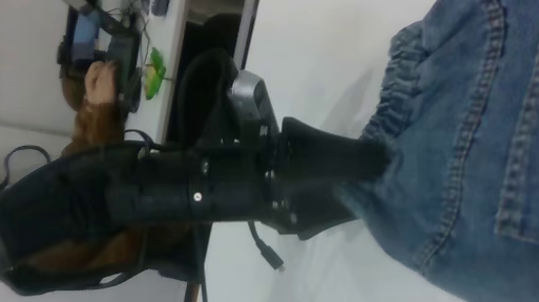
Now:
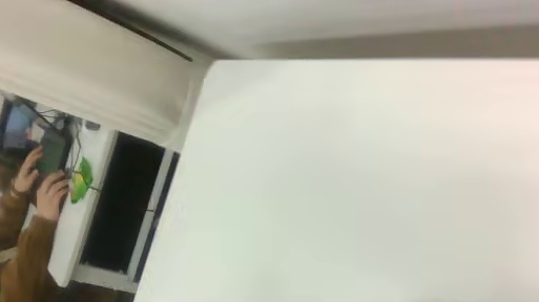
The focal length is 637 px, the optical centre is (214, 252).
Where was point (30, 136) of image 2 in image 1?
[98, 47]
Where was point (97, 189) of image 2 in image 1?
[171, 79]
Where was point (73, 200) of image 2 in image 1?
[147, 97]
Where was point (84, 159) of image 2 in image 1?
[154, 50]
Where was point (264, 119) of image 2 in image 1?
out of view
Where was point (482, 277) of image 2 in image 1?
out of view
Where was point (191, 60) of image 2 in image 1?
out of view
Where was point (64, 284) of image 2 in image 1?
hidden
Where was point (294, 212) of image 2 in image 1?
out of view
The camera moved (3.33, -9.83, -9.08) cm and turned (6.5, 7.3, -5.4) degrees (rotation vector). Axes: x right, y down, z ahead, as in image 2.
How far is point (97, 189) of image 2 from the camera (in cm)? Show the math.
In image 1: (171, 79)
Lens distortion: small
Without the rotation = (171, 79) rotated by (-6.5, -7.3, 5.4) degrees = (104, 146)
Disparity in y = 146 - 189 = -43 px
Pixels from centre = 146 - 252 = -106 px
Depth = (focal length * move down - pixels from centre * move ahead) / disparity = (637 * (-9.83) - (-106) * (-9.08)) / (-43) = (-6261.71 - 962.48) / (-43) = -7224.19 / (-43) = 168.0 cm
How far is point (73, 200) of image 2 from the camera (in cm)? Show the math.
In image 1: (147, 97)
Lens distortion: small
Without the rotation = (147, 97) rotated by (-6.5, -7.3, 5.4) degrees = (77, 160)
Disparity in y = 160 - 200 = -40 px
Pixels from centre = 160 - 252 = -92 px
Depth = (focal length * move down - pixels from centre * move ahead) / disparity = (637 * (-9.83) - (-92) * (-9.08)) / (-40) = (-6261.71 - 835.36) / (-40) = -7097.07 / (-40) = 177.4 cm
